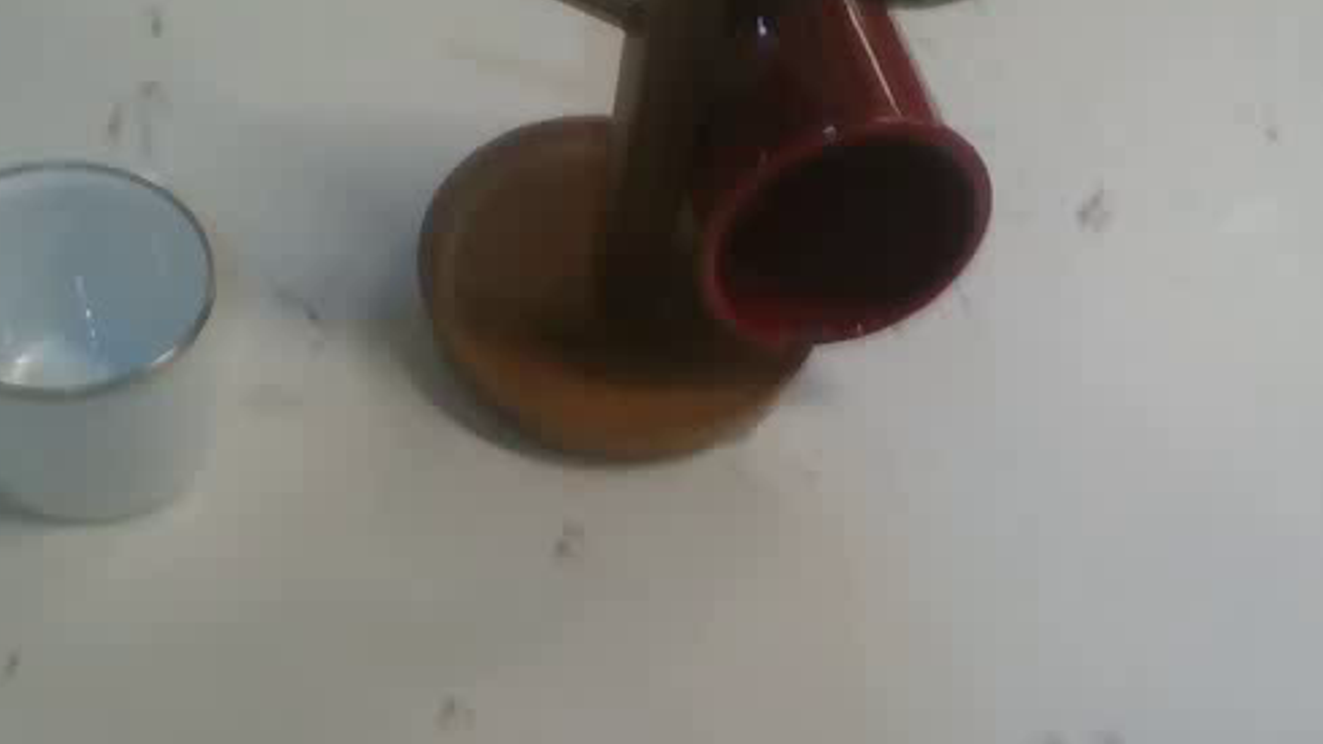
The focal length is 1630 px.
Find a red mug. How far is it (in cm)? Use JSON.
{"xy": [845, 204], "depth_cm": 58.5}
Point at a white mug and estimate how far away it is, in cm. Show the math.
Location: (58, 285)
Edge pixels: (56, 163), (56, 515)
Size in pixels = 515 - 163 = 352 px
Real size ~ 11.0 cm
Distance = focal length * real size / size in pixels = 1630 * 11.0 / 352 = 50.9 cm
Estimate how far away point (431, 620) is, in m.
0.536
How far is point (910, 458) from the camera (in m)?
0.601
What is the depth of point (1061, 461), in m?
0.613
